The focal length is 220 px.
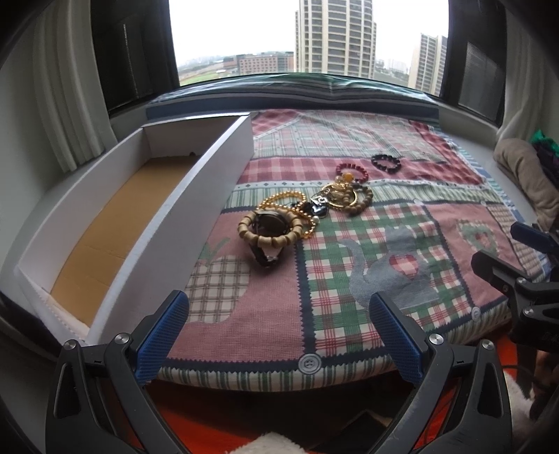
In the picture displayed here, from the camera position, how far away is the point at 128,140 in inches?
15.86

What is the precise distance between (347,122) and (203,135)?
44.8 centimetres

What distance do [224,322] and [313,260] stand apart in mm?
137

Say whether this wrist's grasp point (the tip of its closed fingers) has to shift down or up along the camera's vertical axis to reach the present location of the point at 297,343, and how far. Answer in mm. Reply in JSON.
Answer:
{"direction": "down", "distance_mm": 81}

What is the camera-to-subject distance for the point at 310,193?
371 mm

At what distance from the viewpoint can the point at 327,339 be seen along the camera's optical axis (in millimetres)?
200

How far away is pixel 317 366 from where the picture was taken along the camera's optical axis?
18.6cm

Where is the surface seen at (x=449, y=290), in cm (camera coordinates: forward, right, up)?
(22.6, 24.3, -8.4)

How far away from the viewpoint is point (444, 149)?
0.533m

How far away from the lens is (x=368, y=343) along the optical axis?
0.631ft

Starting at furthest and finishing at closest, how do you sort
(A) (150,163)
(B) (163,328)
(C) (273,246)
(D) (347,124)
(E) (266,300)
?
(D) (347,124) → (A) (150,163) → (C) (273,246) → (E) (266,300) → (B) (163,328)

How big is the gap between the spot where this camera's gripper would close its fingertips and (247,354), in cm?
11.8

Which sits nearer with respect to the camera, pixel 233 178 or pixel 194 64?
pixel 233 178

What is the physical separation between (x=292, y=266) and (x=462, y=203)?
41.6 cm

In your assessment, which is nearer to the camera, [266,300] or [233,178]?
[266,300]

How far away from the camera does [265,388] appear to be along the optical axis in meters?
0.180

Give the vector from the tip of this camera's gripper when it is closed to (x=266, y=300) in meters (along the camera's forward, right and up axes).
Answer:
(0.107, -0.012, -0.044)

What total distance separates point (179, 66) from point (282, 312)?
3.212ft

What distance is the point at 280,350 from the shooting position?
198mm

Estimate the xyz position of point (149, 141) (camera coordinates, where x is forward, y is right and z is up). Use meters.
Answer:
(0.471, -0.347, 0.240)

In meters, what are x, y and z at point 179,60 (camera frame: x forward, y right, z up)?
(0.621, -0.413, 0.715)

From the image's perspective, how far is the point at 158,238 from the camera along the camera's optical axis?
0.190 meters

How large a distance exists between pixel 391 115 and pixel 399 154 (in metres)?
0.359

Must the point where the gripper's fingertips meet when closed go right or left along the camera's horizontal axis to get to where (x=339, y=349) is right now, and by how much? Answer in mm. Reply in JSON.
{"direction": "right", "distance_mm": 64}

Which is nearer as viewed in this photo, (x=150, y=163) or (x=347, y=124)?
(x=150, y=163)

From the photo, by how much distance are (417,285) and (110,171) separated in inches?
24.45

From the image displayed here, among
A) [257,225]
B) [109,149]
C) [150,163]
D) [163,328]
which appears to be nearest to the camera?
[163,328]
